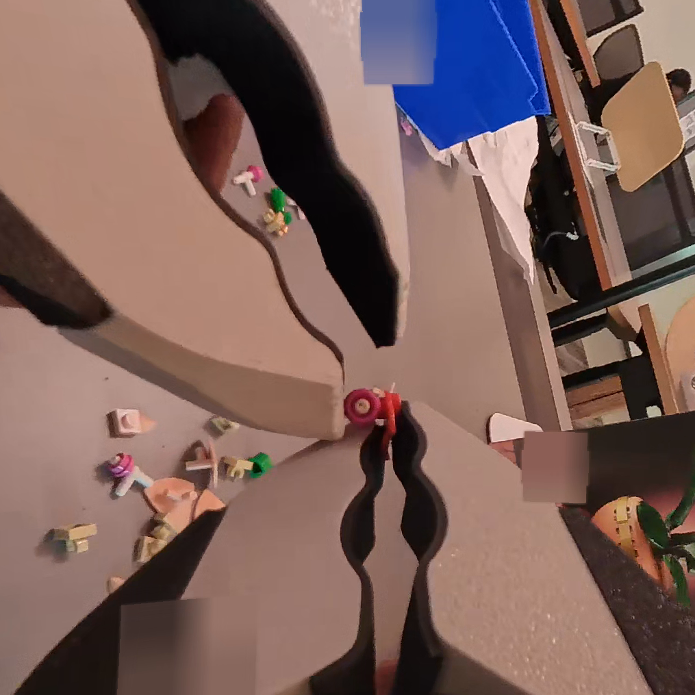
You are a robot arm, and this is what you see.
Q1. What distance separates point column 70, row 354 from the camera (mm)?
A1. ~188 millimeters

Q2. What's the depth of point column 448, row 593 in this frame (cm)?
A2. ~7.2 centimeters

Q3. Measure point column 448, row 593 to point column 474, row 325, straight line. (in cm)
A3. ~45.5 centimeters

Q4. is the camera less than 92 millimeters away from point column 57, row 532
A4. no

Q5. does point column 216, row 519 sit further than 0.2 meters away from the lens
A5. no

